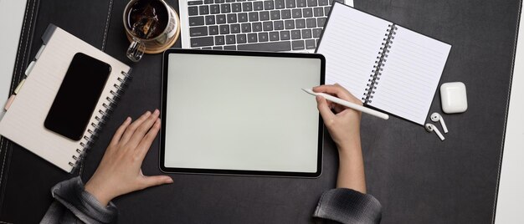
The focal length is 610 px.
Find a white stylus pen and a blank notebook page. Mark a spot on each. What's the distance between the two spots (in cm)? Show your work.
White stylus pen: pixel (348, 104), depth ≈ 104.9 cm
Blank notebook page: pixel (410, 75), depth ≈ 109.3 cm
Difference across the image ≈ 12.7 cm
Depth difference = 109.3 − 104.9 = 4.4 cm
Straight-line distance = √(difference across the image² + depth difference²) = √(12.7² + 4.4²) = 13.4 cm
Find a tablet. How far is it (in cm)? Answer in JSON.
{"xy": [240, 113], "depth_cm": 109.0}
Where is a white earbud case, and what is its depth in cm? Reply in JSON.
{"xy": [454, 98], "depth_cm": 108.4}
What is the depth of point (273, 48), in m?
1.09
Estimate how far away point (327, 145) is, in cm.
110.5
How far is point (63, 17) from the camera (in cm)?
111.0
